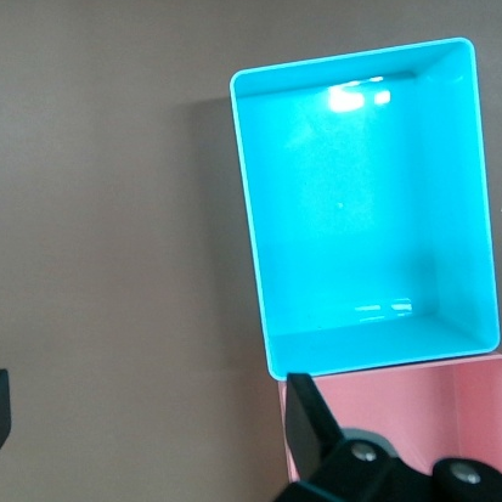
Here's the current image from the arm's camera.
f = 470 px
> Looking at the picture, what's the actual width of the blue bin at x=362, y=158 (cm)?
24.9 centimeters
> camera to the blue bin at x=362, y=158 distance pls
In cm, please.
56.3 centimeters
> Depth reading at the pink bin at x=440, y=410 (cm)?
57.8 centimeters
